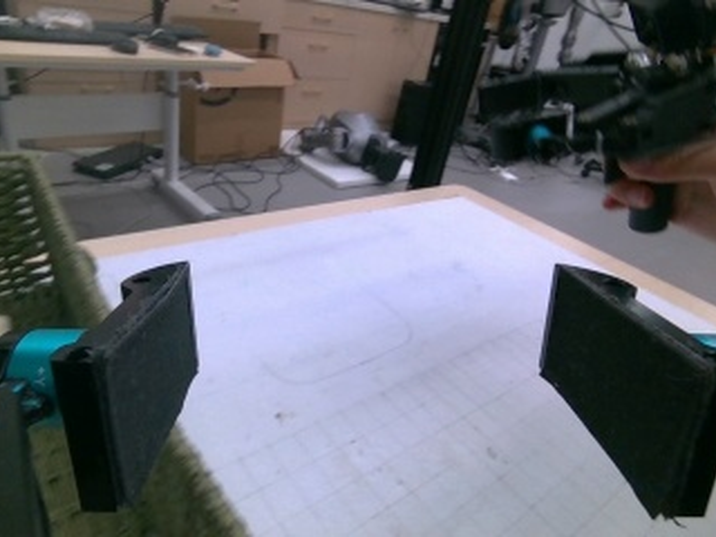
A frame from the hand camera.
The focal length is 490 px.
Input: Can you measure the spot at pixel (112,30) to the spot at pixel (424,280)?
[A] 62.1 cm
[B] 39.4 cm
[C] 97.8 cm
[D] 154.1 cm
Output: [D]
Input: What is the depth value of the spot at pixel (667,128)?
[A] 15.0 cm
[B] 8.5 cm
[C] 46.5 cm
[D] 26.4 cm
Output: [D]
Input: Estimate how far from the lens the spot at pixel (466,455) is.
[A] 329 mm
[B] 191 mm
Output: [A]
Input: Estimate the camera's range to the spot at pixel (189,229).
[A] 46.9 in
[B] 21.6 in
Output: [B]
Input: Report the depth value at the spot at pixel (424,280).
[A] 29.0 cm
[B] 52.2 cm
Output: [B]
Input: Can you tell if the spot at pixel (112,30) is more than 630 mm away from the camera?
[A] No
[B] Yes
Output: [B]
